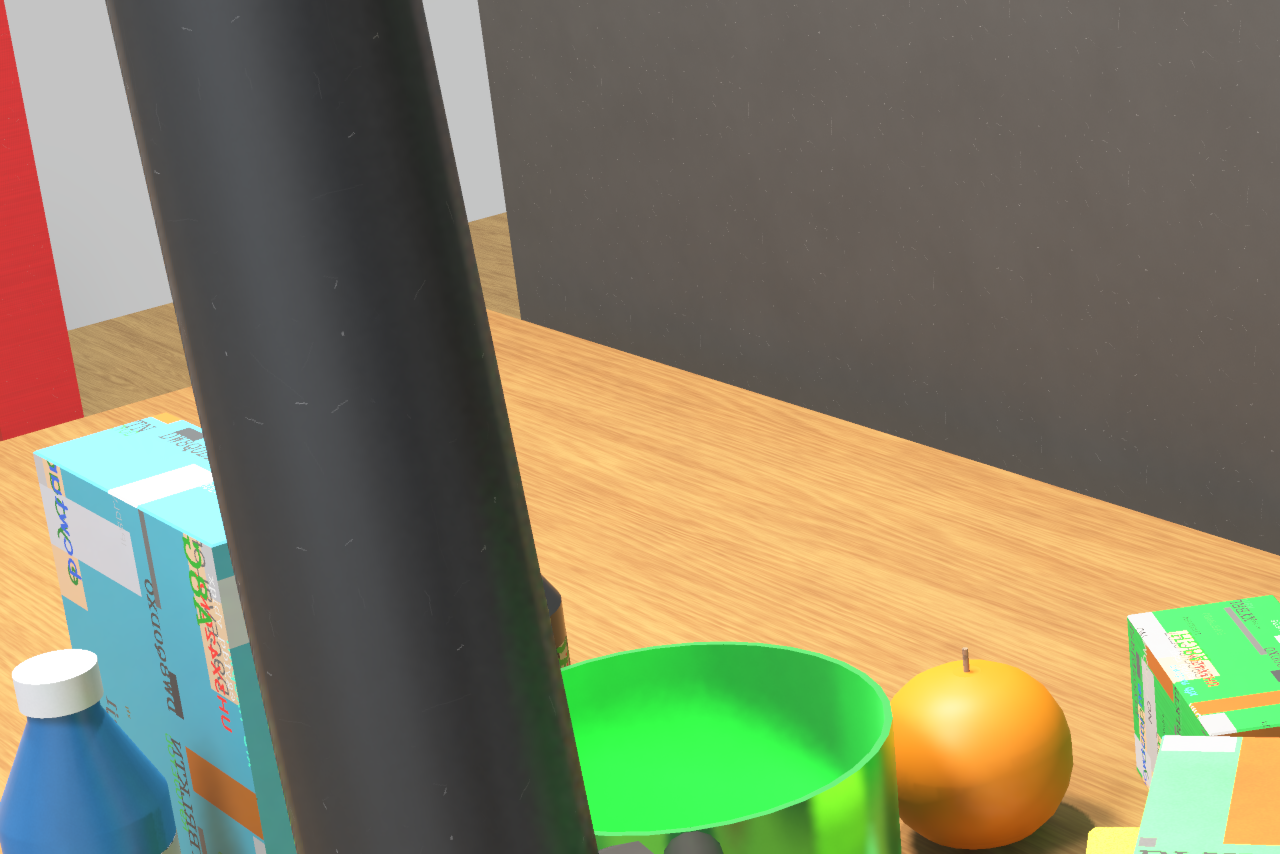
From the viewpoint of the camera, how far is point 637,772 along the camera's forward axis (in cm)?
110.9

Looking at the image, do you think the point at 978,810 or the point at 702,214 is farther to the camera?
the point at 702,214

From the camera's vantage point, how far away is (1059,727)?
1.078 meters

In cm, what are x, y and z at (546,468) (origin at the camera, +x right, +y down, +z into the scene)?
(-5.7, 2.5, 162.2)

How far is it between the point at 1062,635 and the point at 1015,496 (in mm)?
198

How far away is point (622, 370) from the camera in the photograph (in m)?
1.797

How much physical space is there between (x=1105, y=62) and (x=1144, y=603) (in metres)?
0.306

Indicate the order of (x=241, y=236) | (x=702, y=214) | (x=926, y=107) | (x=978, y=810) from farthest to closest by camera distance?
(x=702, y=214) > (x=926, y=107) > (x=978, y=810) > (x=241, y=236)

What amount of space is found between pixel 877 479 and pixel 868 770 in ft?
1.875

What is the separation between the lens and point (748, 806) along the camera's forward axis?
111.1 centimetres

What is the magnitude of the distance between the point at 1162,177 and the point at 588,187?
1.914 feet

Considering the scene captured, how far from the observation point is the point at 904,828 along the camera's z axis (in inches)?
44.24

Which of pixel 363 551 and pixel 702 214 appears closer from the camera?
pixel 363 551

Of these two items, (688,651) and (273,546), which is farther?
(688,651)

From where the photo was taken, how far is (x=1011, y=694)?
3.520ft

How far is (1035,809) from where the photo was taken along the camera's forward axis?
1.070 meters

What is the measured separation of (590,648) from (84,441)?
355 mm

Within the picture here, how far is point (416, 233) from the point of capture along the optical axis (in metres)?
0.589

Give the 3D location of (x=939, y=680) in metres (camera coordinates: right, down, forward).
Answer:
(0.122, 0.104, 1.085)

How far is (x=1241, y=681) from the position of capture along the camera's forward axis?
105.0cm

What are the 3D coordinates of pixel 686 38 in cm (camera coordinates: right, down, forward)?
(3.1, -25.7, 175.5)

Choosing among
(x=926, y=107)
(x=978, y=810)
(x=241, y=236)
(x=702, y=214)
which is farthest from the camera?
(x=702, y=214)

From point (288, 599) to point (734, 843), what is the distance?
379mm
